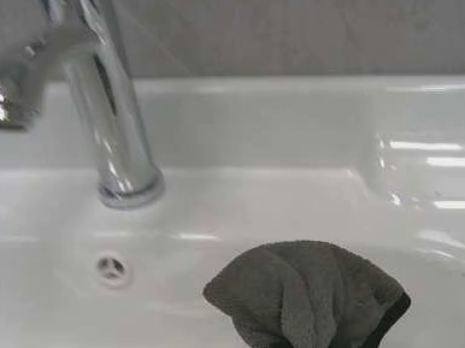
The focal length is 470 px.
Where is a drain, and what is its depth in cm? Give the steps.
Location: (115, 275)
Opposite edges: (113, 253), (113, 288)
Apparent span = 288 − 253 = 35 px
Physical span ≈ 2.5 cm
Depth = focal length × physical span ÷ apparent span = 470 × 2.5 ÷ 35 = 33.6 cm
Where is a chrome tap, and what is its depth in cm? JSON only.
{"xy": [82, 40], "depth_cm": 27.3}
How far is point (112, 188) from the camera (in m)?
0.349
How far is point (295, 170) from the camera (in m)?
0.383
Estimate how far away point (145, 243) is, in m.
0.325
